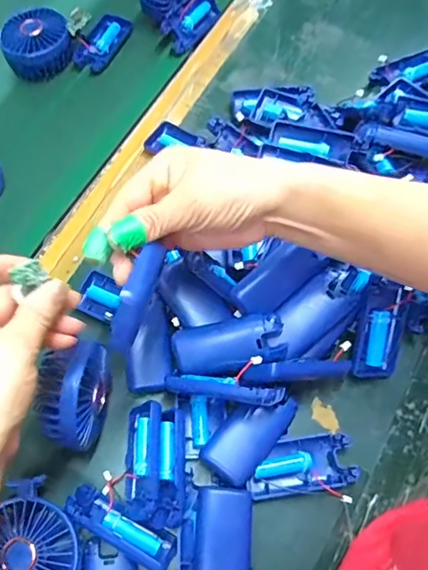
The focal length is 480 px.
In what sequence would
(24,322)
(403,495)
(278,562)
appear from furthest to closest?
(403,495)
(278,562)
(24,322)

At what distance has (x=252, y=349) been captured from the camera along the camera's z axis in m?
0.406

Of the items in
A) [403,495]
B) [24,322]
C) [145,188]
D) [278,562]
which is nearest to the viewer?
[24,322]

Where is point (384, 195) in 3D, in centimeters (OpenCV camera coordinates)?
(10.8, -5.4, 34.9)

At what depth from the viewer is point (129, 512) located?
37.2cm

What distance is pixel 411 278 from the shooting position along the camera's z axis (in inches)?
14.14

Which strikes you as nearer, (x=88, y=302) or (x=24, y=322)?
(x=24, y=322)

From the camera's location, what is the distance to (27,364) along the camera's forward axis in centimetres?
25.8

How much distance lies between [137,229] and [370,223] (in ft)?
0.500

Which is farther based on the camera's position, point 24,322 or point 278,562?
point 278,562

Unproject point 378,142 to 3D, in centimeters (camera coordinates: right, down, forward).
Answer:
(15.1, -13.0, 51.8)

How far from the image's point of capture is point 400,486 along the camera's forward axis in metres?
0.415

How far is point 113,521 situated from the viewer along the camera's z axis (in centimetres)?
35.5

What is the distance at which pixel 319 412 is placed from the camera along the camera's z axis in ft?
1.437

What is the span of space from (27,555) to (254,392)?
212 mm

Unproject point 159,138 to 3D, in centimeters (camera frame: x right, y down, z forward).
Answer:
(-6.6, -15.7, 56.6)

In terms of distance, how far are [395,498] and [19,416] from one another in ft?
1.060

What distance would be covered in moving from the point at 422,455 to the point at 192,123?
1.394 feet

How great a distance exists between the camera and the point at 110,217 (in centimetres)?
33.8

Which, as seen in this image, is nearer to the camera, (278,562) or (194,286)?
(278,562)

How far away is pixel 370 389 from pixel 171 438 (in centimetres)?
18.9

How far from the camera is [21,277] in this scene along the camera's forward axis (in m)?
0.292

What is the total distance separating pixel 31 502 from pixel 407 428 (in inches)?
12.87
